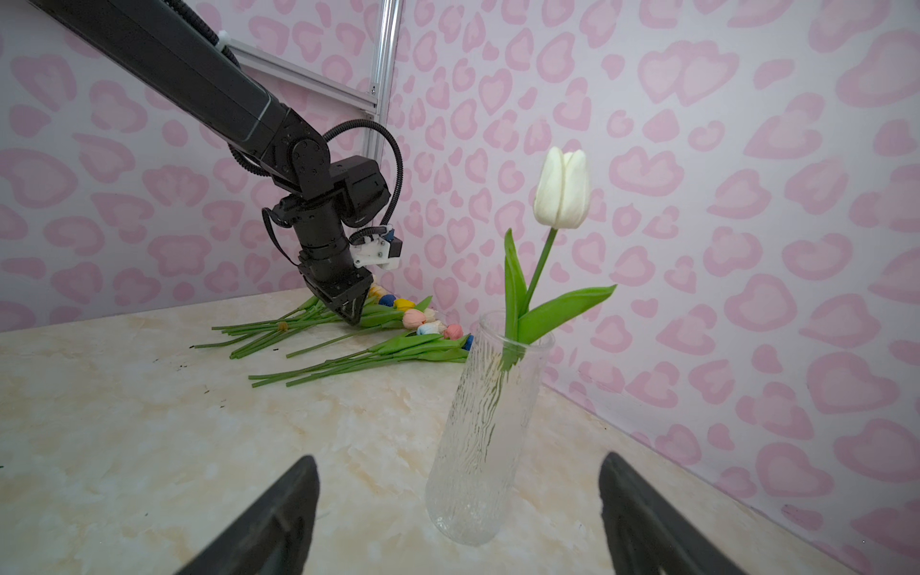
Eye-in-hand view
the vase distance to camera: 28.7 centimeters
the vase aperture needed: 7.1 centimeters
